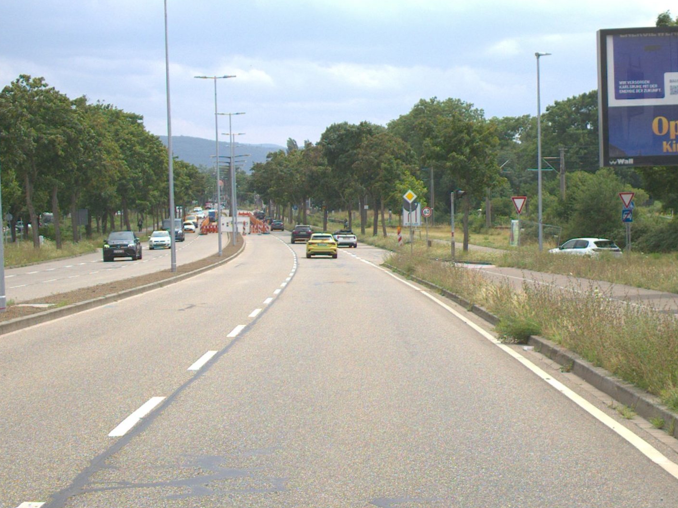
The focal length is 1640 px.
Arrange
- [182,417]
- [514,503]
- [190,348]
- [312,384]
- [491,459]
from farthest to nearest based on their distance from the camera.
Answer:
[190,348], [312,384], [182,417], [491,459], [514,503]

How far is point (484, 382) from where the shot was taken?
16183mm

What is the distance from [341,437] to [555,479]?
2.22 metres

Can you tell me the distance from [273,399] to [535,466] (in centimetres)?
430

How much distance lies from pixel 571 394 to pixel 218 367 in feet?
14.3

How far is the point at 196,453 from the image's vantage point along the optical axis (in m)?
11.0

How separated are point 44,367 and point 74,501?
857cm

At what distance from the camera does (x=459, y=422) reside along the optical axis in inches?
505

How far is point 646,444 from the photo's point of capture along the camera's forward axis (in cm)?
1157

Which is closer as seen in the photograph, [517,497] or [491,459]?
[517,497]

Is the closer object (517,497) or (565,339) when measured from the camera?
(517,497)

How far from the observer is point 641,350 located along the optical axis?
15.2m

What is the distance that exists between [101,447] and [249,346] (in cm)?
968

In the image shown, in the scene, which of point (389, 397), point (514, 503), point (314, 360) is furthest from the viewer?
point (314, 360)

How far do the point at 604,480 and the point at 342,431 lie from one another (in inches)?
109

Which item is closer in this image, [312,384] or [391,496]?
[391,496]

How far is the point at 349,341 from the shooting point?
21948 millimetres

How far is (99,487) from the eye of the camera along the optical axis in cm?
951

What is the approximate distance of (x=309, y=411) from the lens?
13.7 meters

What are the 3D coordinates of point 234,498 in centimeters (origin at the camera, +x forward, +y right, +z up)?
(924, -59, -137)

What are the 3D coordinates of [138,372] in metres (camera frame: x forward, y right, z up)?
(17.13, -2.09, -1.23)

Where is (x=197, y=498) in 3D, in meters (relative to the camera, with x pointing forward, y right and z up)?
(9.15, -0.79, -1.36)

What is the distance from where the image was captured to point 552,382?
16.2m
